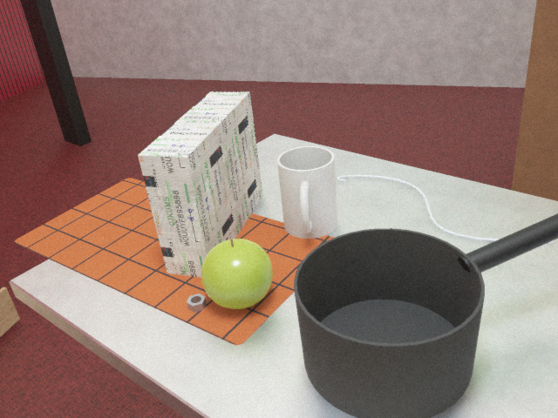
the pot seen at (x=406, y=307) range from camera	23.6 inches
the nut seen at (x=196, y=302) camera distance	25.4 inches
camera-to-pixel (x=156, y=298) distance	26.0 inches
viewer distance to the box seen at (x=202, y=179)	25.3 inches
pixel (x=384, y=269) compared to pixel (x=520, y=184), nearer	pixel (x=384, y=269)
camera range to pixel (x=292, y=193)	28.0 inches
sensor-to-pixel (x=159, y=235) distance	26.4 inches
